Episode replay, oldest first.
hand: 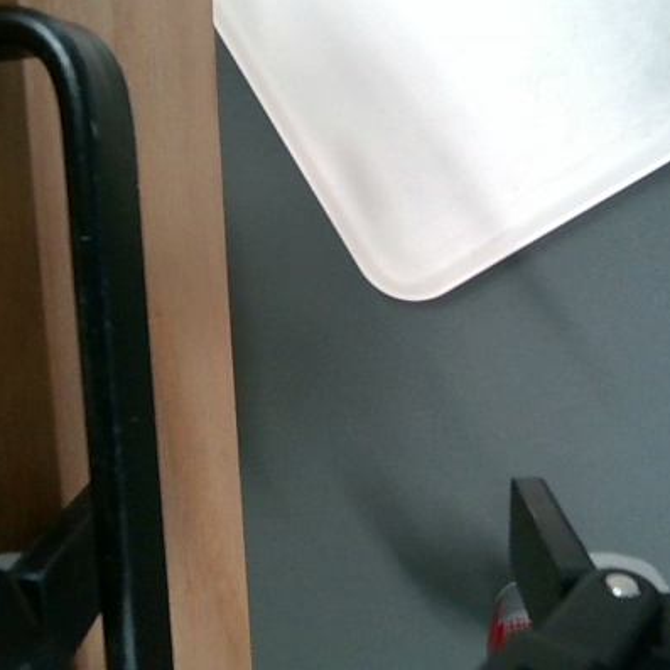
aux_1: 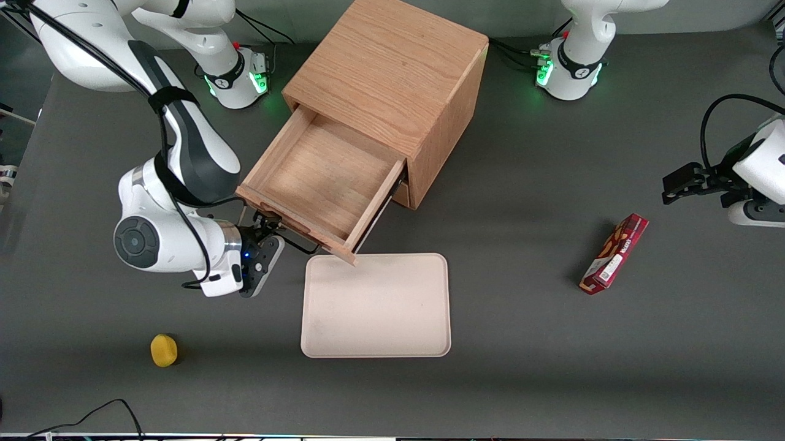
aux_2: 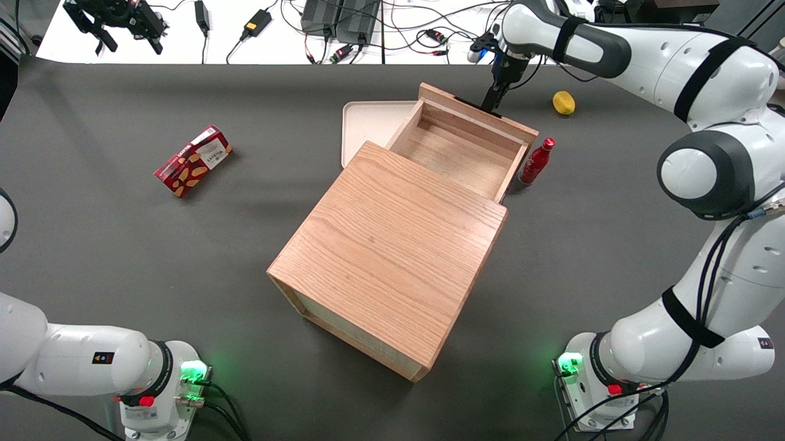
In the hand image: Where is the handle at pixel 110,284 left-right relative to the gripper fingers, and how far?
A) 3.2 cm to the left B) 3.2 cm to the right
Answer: A
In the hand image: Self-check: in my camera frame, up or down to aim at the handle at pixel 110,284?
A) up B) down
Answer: A
